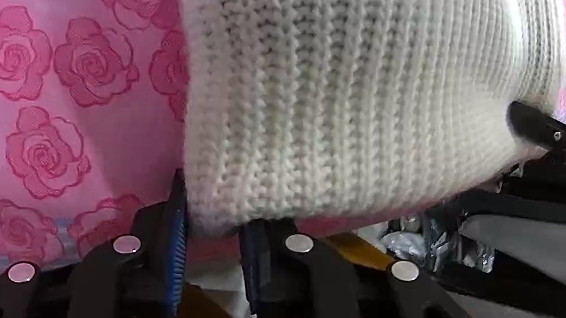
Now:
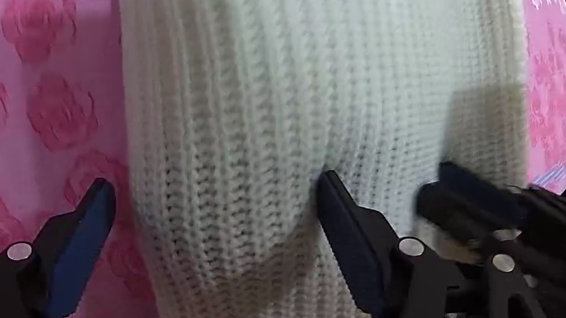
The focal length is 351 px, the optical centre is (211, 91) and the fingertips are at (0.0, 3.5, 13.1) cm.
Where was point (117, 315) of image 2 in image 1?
[158, 147]
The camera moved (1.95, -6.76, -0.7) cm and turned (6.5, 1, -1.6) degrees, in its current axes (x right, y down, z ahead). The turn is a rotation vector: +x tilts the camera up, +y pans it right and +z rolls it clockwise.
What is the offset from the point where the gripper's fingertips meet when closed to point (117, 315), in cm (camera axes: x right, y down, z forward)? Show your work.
Match in image 1: (158, 147)
Lens distortion: too large to triangulate
Depth by eye ≈ 13.3 cm
Right of the camera ≈ -4.3 cm
Down from the camera ≈ 10.3 cm
From the fingertips = (right, down, depth) - fingertips = (-4.3, 10.3, 13.3) - (0.0, 3.5, 13.1) = (-4.3, 6.8, 0.2) cm
Would the fingertips close on that exact spot? no
